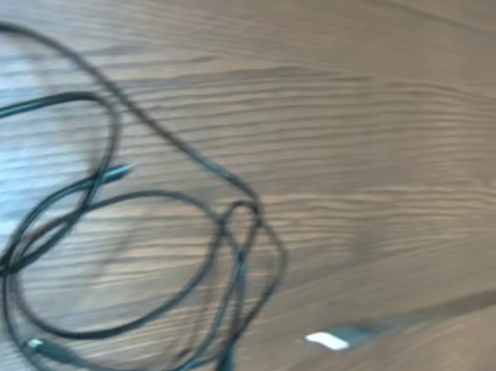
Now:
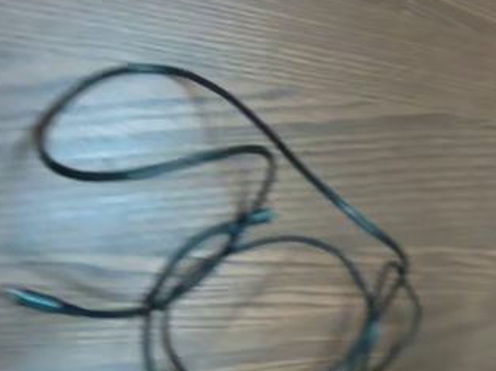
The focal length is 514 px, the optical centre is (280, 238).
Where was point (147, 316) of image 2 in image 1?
[3, 280]
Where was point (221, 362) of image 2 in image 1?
[89, 319]
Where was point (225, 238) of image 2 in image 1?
[81, 196]
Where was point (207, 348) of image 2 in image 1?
[73, 307]
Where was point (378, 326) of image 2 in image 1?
[247, 272]
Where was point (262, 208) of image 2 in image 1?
[115, 164]
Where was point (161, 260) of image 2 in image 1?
[13, 222]
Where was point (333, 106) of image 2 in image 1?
[180, 61]
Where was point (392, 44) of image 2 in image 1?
[236, 0]
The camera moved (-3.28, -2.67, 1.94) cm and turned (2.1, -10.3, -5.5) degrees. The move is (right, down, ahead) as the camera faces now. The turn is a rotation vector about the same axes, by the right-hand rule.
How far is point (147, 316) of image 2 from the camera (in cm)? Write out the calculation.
Same point in image 1: (3, 280)
Lens distortion: small
Without the rotation = (3, 280) rotated by (-2.1, 10.3, 5.5) degrees = (109, 275)
Parallax in y = 275 - 316 = -41 px
Pixels from centre = 275 - 238 = 37 px
Depth = (focal length * move down - pixels from centre * move ahead) / parallax = (514 * (-2.67) - 37 * 1.94) / (-41) = (-1372.38 - 71.78) / (-41) = -1444.16 / (-41) = 35.2 cm
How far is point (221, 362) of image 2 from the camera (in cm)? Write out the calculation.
Same point in image 1: (89, 319)
Lens distortion: small
Without the rotation = (89, 319) rotated by (-2.1, 10.3, 5.5) degrees = (180, 320)
Parallax in y = 320 - 362 = -42 px
Pixels from centre = 320 - 238 = 82 px
Depth = (focal length * move down - pixels from centre * move ahead) / parallax = (514 * (-2.67) - 82 * 1.94) / (-42) = (-1372.38 - 159.08) / (-42) = -1531.46 / (-42) = 36.5 cm
